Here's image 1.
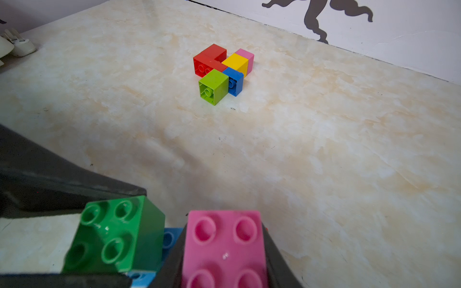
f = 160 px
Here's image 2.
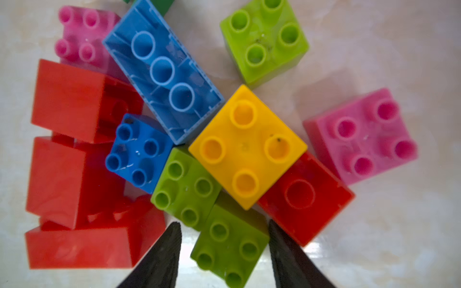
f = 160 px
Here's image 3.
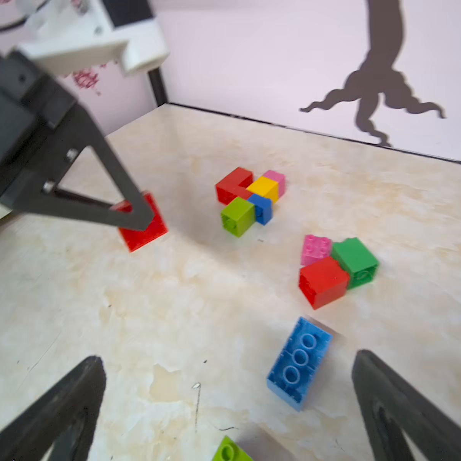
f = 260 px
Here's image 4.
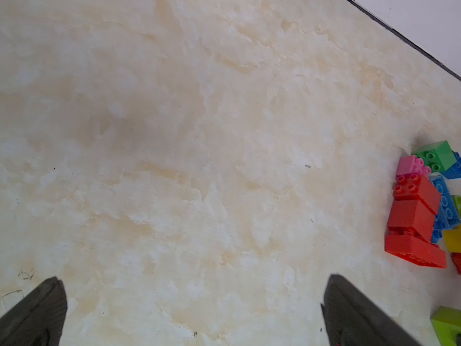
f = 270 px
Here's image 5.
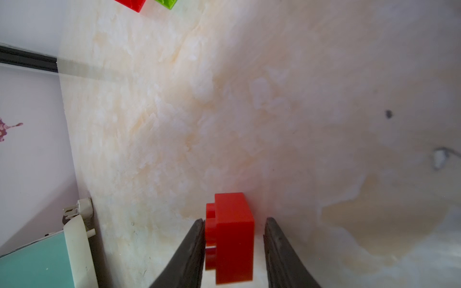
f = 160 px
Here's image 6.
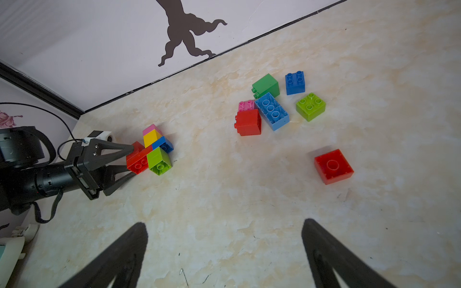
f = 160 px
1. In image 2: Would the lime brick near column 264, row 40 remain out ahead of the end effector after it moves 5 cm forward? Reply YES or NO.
NO
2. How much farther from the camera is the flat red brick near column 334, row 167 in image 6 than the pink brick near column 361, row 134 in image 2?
14 cm
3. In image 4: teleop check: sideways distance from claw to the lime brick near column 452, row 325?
Right by 31 cm
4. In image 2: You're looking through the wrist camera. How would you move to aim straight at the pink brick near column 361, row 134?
Right by 6 cm, up by 6 cm
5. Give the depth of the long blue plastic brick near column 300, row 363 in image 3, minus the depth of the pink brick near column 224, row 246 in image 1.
17 cm
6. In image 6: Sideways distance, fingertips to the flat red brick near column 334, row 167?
Right by 14 cm
